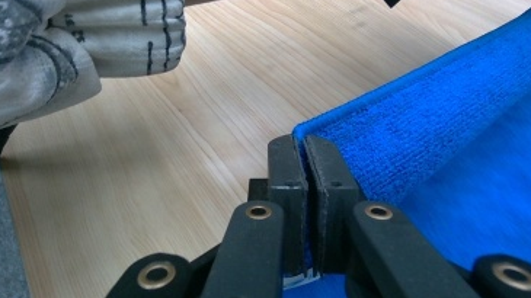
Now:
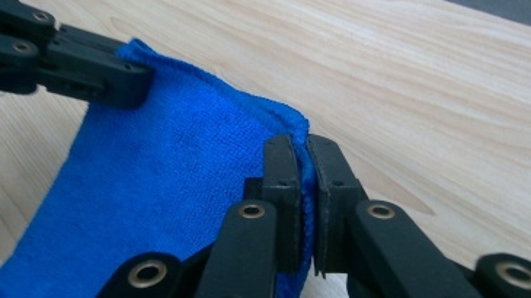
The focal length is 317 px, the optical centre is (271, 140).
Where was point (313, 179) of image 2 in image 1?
on the gripper
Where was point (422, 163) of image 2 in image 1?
out of view
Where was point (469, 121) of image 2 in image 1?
out of view
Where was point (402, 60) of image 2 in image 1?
out of view
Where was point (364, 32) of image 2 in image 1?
out of view
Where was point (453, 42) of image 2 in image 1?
out of view
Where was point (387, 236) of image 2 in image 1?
on the gripper
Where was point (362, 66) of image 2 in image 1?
out of view
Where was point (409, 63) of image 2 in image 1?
out of view
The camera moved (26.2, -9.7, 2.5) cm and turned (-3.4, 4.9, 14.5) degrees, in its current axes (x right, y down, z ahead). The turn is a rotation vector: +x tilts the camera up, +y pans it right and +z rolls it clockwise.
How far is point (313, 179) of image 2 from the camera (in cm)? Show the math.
Same point in image 1: it moves with the camera, so can't triangulate
Depth by eye ~ 8.5 cm
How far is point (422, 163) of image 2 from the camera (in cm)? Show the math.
Same point in image 1: out of view, so can't triangulate
Depth by eye ~ 19.2 cm
